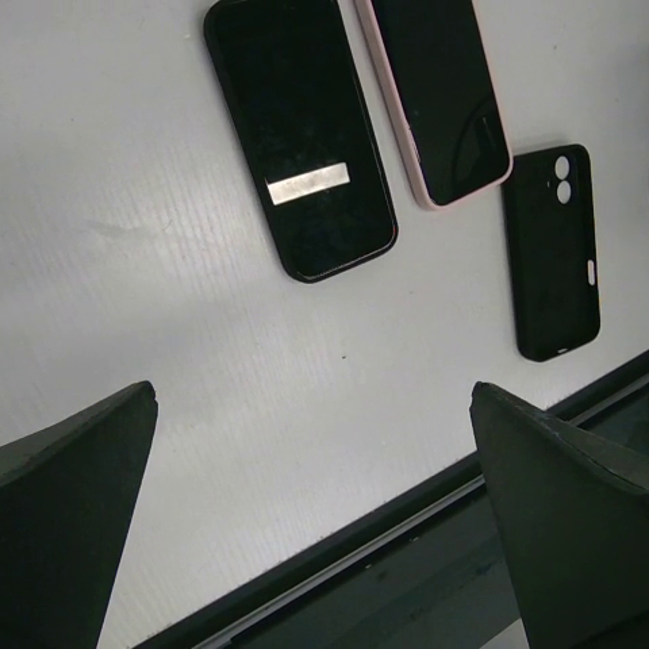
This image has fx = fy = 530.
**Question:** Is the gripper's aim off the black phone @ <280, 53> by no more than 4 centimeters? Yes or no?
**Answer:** yes

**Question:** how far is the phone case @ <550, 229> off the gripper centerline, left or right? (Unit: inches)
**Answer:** right by 6.7 inches

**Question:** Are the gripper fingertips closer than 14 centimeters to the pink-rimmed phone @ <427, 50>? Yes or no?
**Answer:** no

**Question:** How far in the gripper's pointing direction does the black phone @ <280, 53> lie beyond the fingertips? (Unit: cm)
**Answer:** approx. 20.5 centimeters

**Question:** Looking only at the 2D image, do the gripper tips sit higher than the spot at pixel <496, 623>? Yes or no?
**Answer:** yes

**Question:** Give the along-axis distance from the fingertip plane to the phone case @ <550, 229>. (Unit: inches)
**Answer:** approx. 8.7 inches

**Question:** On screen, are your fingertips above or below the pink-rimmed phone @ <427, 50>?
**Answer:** below

